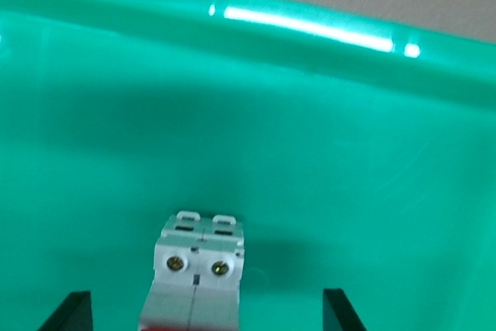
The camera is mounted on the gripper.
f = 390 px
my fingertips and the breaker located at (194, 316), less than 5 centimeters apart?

yes

